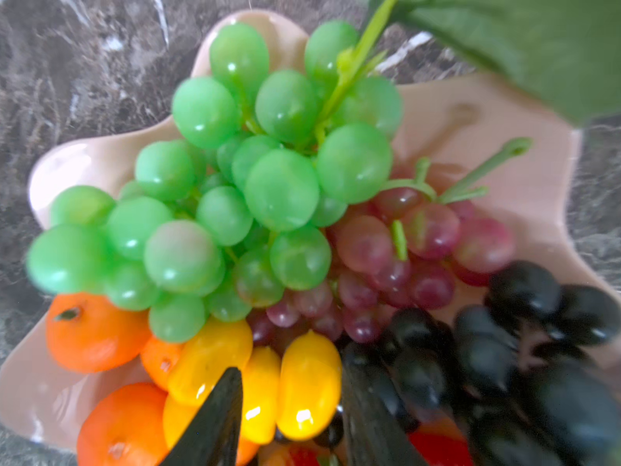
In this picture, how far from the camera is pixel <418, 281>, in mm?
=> 103
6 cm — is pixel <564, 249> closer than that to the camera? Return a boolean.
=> False
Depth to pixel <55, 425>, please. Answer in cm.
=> 11.6
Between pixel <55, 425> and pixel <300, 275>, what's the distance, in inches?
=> 5.7
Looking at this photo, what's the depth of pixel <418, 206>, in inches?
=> 3.6
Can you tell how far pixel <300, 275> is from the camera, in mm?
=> 75
